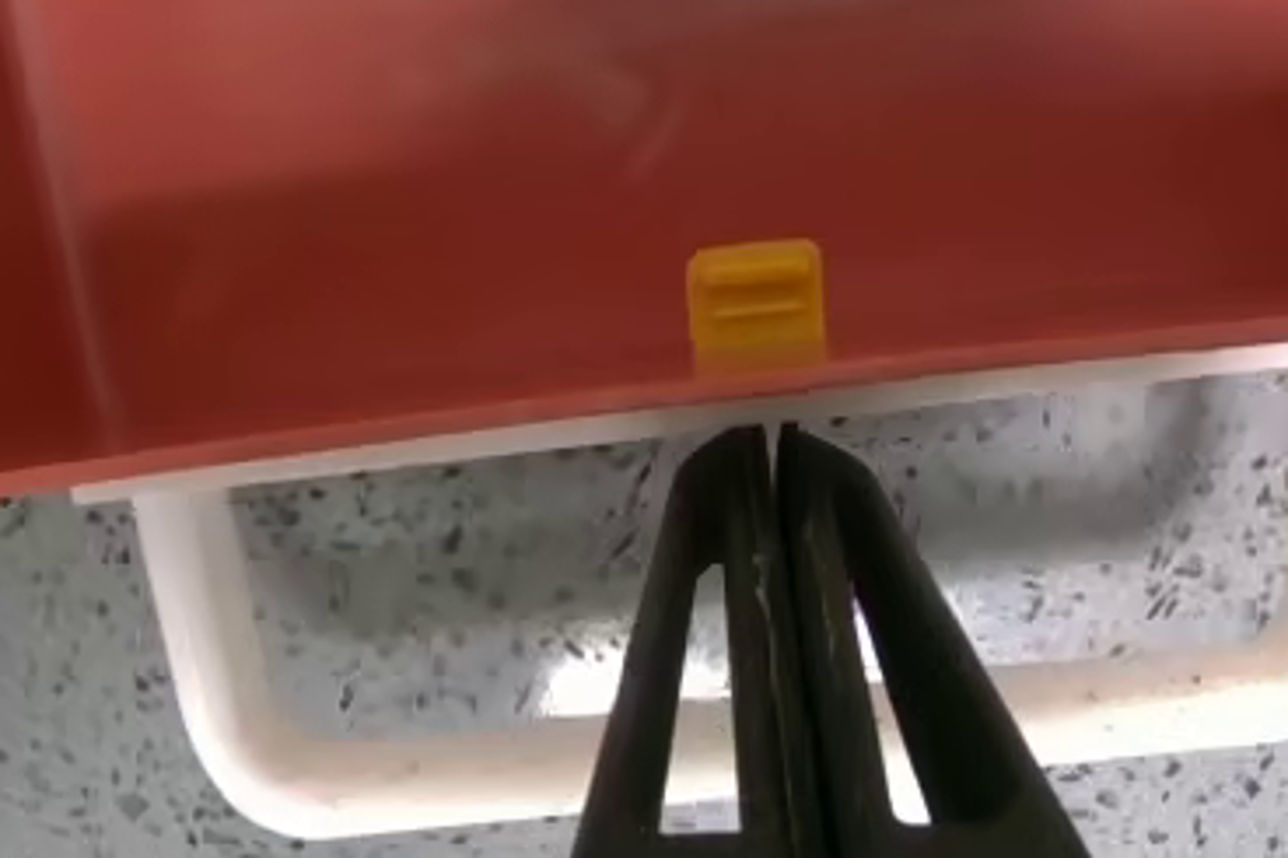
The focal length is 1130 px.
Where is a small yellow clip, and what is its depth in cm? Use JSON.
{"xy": [754, 281], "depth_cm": 12.0}
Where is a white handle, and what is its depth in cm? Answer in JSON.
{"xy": [264, 754], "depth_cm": 15.5}
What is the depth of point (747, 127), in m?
0.159
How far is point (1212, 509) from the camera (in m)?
0.177
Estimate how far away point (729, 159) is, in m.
0.159
